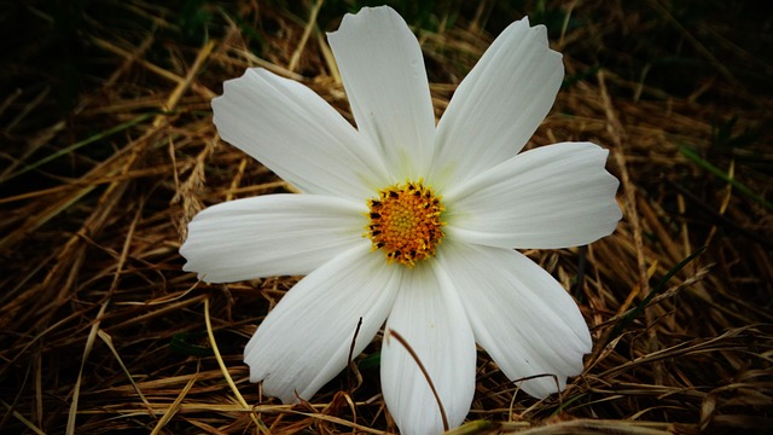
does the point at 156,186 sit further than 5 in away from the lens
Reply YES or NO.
YES

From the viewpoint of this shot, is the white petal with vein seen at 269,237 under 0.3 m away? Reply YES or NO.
YES

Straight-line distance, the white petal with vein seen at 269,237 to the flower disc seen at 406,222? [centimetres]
2.3 cm

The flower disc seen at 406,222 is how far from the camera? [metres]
0.130 m

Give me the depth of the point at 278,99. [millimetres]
127 mm

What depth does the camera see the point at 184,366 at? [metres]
0.146 m

